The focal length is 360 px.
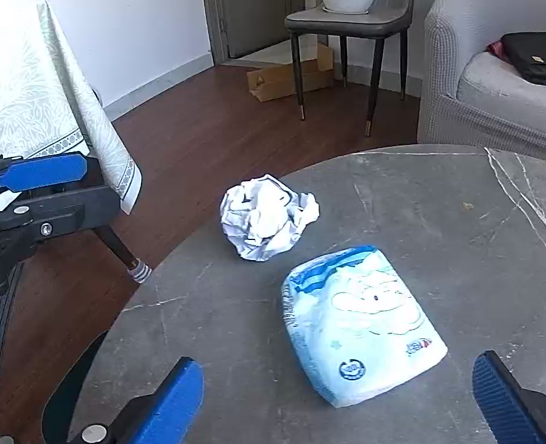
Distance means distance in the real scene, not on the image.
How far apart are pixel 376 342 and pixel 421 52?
1.568 metres

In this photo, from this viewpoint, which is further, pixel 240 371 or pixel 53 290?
pixel 53 290

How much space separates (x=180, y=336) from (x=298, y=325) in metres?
0.067

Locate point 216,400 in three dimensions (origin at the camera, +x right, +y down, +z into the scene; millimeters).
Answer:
(-29, 82, 154)

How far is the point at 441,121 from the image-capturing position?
907 mm

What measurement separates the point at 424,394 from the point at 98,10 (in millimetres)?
2074

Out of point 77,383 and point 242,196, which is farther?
point 77,383

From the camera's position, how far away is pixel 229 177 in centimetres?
121.3

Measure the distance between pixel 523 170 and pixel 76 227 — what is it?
31.1 centimetres

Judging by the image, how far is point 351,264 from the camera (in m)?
0.178

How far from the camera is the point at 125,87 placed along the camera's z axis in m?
1.846

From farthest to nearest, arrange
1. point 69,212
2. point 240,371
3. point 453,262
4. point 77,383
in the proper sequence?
point 77,383 > point 453,262 > point 240,371 > point 69,212

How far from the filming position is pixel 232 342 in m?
0.176

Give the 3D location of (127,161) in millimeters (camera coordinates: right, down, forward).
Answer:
(-267, -112, 618)

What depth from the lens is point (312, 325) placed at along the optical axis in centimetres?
15.5

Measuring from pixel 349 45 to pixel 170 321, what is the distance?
5.577ft

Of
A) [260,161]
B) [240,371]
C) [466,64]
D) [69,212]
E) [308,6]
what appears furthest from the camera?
[308,6]

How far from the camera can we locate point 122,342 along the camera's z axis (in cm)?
18.4

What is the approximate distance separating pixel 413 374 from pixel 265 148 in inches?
48.52

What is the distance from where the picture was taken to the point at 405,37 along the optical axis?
129.1 cm

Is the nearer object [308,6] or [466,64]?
[466,64]

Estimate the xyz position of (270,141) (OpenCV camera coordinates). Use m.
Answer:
(-0.013, -0.303, 1.350)

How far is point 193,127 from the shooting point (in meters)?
1.552
